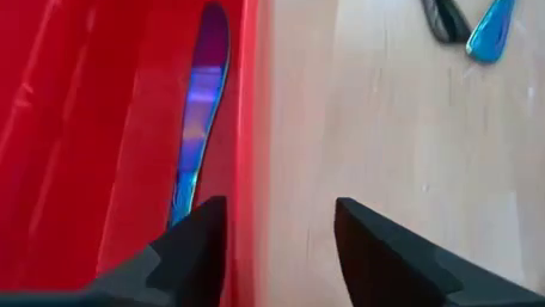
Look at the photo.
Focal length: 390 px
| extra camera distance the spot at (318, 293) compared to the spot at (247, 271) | 3.3 inches. |
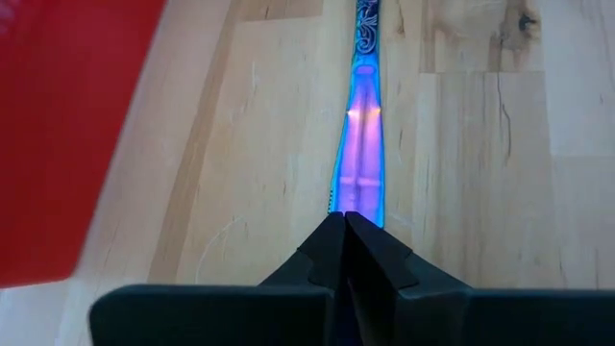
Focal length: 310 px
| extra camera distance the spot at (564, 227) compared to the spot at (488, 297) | 2.3 inches. |
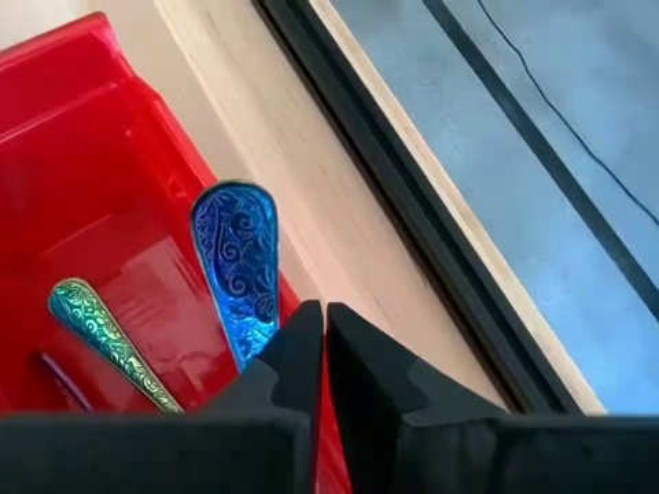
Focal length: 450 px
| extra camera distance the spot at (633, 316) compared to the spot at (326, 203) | 47.5 inches. |
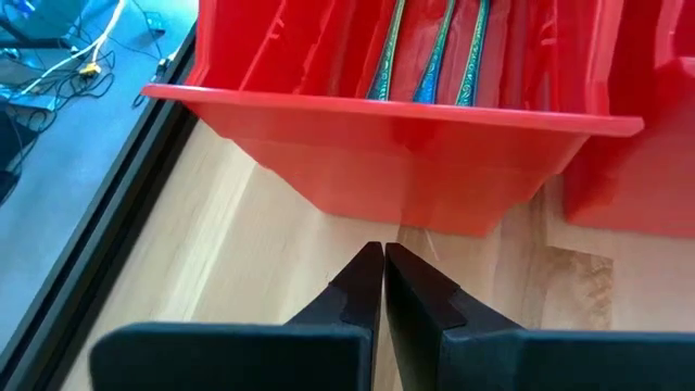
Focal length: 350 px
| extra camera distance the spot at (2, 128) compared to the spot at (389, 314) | 63.4 inches. |
